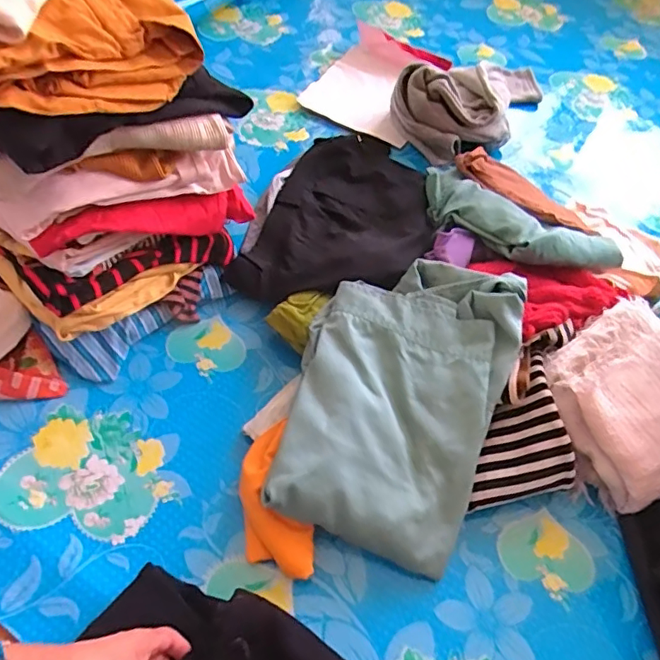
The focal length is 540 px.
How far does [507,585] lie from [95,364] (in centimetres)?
59.1

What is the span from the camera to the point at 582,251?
0.751 meters

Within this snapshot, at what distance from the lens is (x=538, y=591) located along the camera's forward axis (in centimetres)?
61.5

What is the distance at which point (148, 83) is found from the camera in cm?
56.1

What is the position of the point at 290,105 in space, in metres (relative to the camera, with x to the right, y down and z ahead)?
(-0.078, -0.448, 1.073)

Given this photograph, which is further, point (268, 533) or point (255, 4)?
point (255, 4)

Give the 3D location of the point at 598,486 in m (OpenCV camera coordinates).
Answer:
(0.332, 0.193, 0.663)

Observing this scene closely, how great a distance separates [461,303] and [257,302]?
30.5 centimetres

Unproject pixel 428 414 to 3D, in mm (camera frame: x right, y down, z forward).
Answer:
(118, 101, 643)

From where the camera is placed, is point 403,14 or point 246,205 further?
point 403,14

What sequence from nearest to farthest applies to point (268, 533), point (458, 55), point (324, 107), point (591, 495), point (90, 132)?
1. point (90, 132)
2. point (268, 533)
3. point (591, 495)
4. point (324, 107)
5. point (458, 55)

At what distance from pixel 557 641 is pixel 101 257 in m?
0.696

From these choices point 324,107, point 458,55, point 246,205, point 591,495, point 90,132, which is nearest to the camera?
point 90,132

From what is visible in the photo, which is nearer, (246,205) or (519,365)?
(519,365)

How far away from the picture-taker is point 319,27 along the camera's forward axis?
1.255 m

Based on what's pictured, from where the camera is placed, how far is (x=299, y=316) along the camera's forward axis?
2.427 feet

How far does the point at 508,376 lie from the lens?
65.1cm

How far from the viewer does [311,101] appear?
1.084 m

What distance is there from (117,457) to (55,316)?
0.192 m

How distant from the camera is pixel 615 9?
4.445ft

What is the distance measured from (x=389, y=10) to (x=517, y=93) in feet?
1.365

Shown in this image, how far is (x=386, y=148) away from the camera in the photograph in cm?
103.4

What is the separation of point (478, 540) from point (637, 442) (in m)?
0.218
